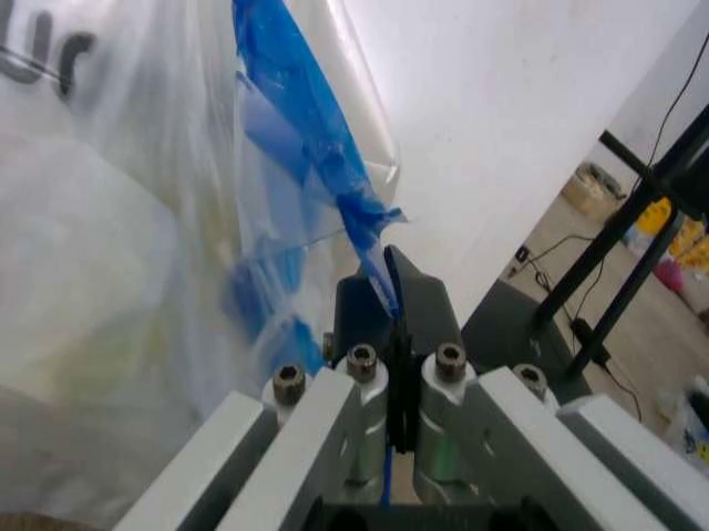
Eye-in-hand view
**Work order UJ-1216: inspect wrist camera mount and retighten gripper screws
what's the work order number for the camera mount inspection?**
The work order number is UJ-1216.

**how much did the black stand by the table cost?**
Can't tell the stand's price from a photo.

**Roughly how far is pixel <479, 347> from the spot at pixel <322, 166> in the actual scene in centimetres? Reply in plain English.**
Around 104.2 cm, point to point.

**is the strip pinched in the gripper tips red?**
No, it's blue.

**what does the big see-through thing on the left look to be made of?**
It looks like thin, translucent plastic film.

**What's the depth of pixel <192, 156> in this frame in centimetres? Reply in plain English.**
The depth is 26.4 cm.

